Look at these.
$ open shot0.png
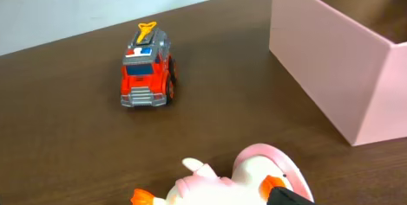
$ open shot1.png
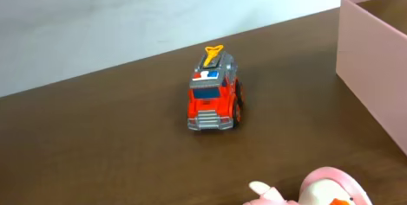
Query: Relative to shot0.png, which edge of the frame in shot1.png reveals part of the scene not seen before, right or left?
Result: left
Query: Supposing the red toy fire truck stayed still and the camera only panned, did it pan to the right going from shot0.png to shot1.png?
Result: no
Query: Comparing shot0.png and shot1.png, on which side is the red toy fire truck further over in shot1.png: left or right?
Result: right
